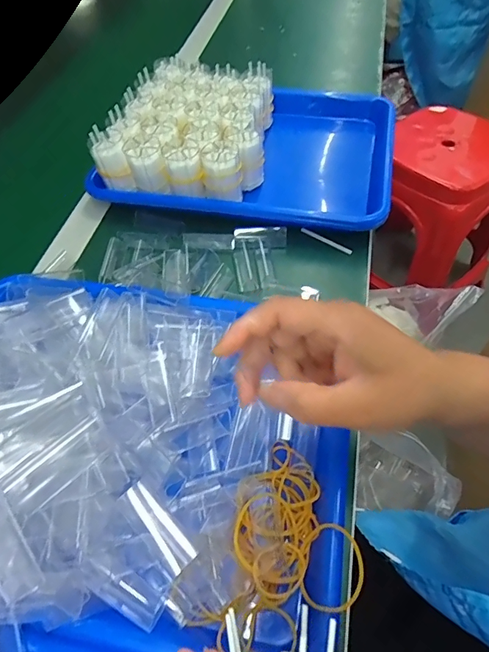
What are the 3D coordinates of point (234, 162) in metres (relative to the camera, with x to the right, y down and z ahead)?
(-0.010, -0.164, 0.427)

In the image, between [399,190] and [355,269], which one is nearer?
[355,269]

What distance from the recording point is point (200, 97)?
48.9cm

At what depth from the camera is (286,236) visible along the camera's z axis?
1.462 feet

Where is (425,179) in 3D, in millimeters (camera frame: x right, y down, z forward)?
(392, -318, 923)

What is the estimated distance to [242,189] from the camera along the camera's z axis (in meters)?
0.483

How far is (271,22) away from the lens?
3.488 ft

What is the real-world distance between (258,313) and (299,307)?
2.1 centimetres

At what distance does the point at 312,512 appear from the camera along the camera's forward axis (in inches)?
11.10

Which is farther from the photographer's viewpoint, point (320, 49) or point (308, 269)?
point (320, 49)

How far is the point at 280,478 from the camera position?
30.4cm

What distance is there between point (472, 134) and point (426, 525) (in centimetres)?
88.7

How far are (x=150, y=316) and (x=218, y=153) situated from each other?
200 millimetres

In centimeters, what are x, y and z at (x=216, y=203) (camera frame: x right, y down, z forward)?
(-2.9, -12.8, 44.4)

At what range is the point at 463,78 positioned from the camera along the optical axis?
1.416 meters

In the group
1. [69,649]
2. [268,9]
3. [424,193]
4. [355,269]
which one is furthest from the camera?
[268,9]

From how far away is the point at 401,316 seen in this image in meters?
1.007

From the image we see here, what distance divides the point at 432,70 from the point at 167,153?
143.2 cm

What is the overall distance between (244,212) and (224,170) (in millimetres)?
46

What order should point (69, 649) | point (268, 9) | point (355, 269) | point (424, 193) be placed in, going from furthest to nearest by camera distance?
point (268, 9)
point (424, 193)
point (355, 269)
point (69, 649)

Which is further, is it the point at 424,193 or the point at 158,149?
the point at 424,193

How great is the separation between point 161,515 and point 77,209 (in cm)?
37.6

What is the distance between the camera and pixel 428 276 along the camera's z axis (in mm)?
1093
